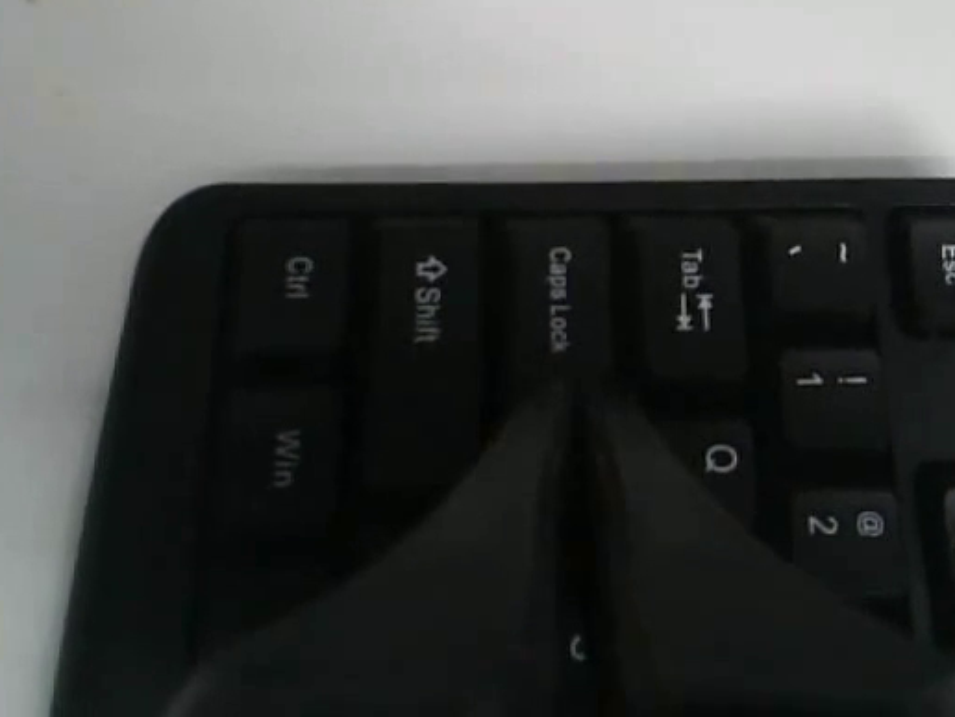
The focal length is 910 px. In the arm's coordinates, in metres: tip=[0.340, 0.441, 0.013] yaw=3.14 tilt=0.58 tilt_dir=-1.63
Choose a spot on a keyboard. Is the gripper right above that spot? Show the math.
Keyboard: at (852, 352)
Going straight down, the gripper lands at: (566, 485)
Offset right in the picture ~ 0.039 m
Offset up in the picture ~ 0.019 m
Picture right, in the arm's axes = (cos(yaw), sin(yaw)) = (cos(3.14), sin(3.14)) = (-1.000, 0.002)
Picture up, in the arm's axes = (-sin(yaw), cos(yaw)) = (-0.002, -1.000)
Move = offset right * picture right + offset up * picture up = 0.039 * (-1.000, 0.002) + 0.019 * (-0.002, -1.000) = (-0.039, -0.019) m
Target = tip + move = (0.340, 0.441) + (-0.039, -0.019) = (0.301, 0.422) m
Distance to move = sqrt((-0.039)**2 + (-0.019)**2) = 0.043 m
Lined up (within 0.02 m)? 0.043 >= 0.02, so no
